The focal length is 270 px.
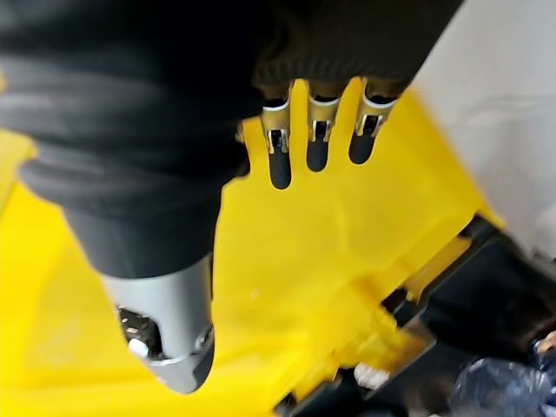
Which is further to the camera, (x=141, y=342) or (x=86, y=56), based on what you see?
(x=141, y=342)

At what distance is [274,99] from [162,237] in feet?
0.307

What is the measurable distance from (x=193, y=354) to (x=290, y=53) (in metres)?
0.089

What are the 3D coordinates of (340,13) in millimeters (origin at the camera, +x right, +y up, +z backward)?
(14, 39, -52)

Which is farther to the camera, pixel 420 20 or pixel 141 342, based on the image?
pixel 141 342

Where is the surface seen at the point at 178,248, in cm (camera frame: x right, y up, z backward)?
(-2.0, -0.6, -6.4)

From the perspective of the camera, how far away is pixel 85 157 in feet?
0.183

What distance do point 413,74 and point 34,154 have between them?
0.203 meters

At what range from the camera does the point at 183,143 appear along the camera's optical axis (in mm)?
54

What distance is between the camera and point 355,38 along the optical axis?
60 millimetres

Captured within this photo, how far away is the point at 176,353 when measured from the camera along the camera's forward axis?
84mm

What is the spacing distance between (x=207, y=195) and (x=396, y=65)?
0.059m

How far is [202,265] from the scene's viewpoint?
0.074 meters

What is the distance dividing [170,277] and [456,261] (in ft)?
0.927

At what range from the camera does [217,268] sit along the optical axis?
0.224m

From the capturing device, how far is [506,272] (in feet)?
0.871

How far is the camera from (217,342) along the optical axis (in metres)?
0.263

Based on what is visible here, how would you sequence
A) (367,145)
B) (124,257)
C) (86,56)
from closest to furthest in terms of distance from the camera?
(86,56) → (124,257) → (367,145)

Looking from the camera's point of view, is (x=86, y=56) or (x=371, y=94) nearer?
(x=86, y=56)

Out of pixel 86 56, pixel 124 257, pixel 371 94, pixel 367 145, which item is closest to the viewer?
pixel 86 56

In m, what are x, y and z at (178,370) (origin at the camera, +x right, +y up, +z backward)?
(-0.028, -0.049, -0.090)

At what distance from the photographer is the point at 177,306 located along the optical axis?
0.074 metres
